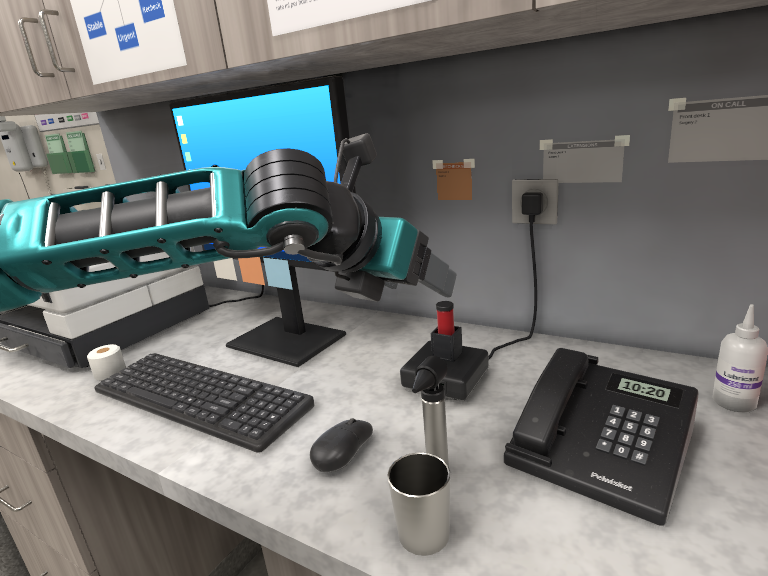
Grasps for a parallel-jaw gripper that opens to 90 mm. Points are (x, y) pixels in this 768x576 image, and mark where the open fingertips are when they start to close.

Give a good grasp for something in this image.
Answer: [[306, 458], [364, 458]]

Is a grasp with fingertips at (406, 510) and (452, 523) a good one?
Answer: No

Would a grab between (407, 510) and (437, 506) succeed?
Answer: No

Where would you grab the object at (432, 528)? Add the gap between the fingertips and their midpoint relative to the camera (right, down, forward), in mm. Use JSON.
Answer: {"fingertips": [[381, 514], [462, 503]], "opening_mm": 86, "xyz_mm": [40, 233, 504]}

